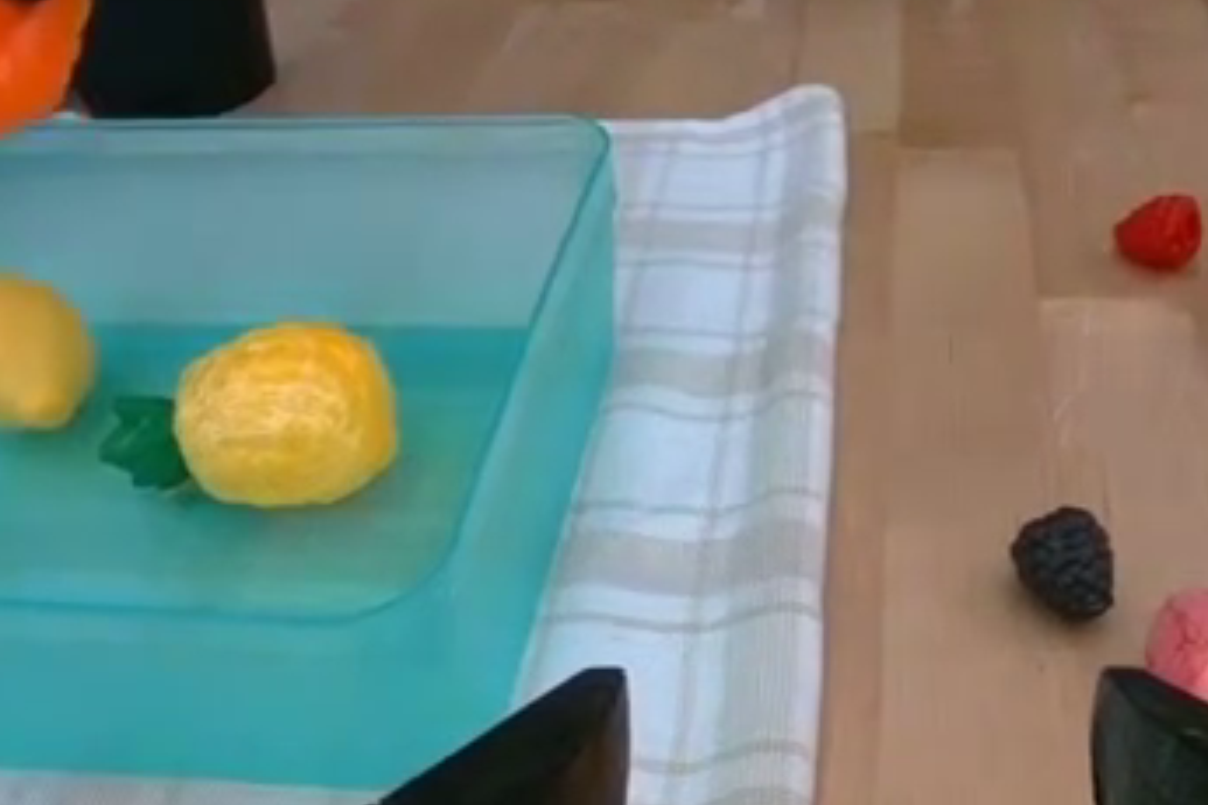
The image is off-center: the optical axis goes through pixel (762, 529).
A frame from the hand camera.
Locate the yellow lemon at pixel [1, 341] in 3D relative to the camera. Output x, y, z in cm, where the axes are x right, y down, z forward.
[-20.8, -5.2, 30.7]
What is the camera-relative position of the blackberry, in cm, with the axes x right, y down, z forward?
[6.9, 0.5, 26.4]
